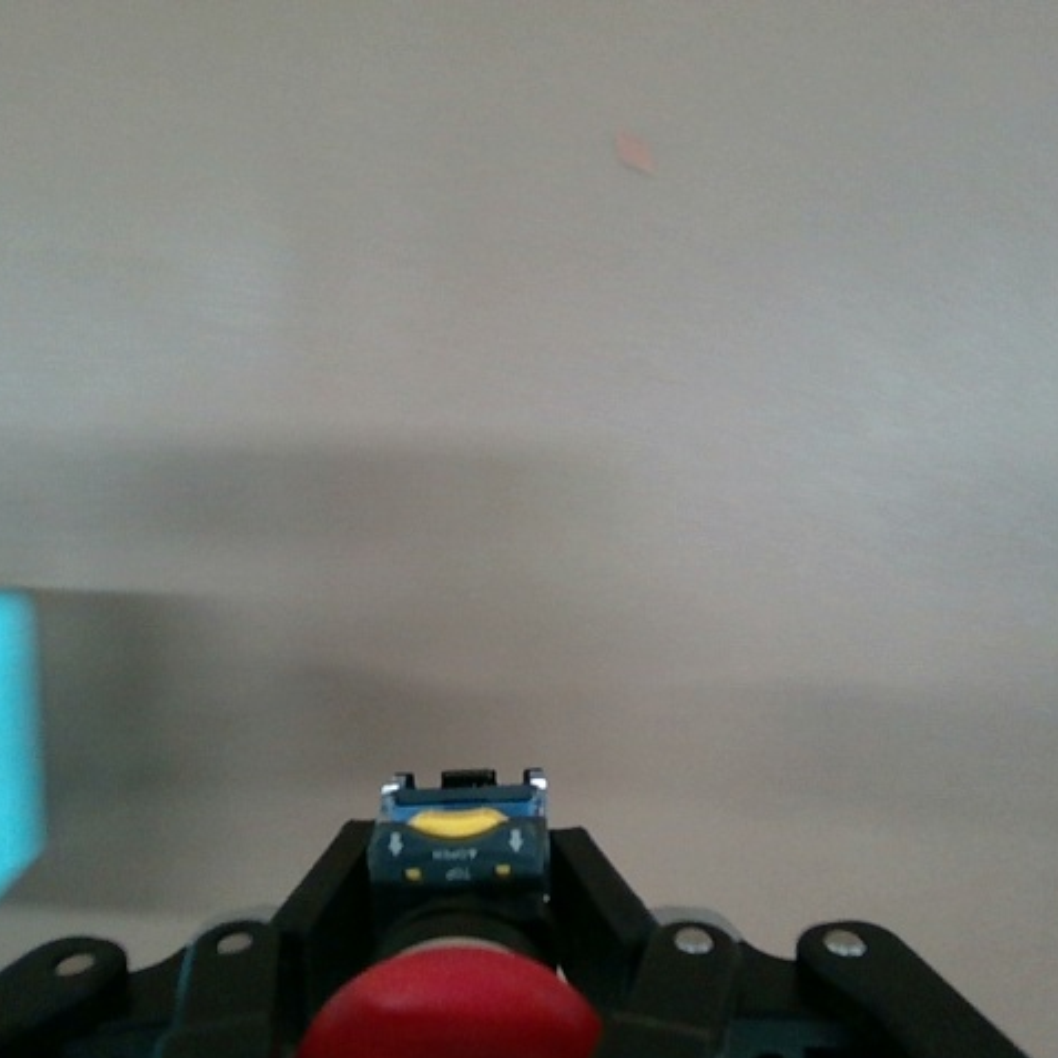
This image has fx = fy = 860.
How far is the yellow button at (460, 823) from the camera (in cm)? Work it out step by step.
Actual size ≈ 1.4 cm
Edge pixels: (411, 826), (504, 822)
Apparent size = √((504 − 411)² + (826 − 822)²) = 93 px
Distance from the camera = focal length × actual size / apparent size = 860 × 1.4 / 93 = 12.9 cm
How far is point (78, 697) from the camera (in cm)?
28.5
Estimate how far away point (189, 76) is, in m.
0.258
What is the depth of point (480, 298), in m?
0.264
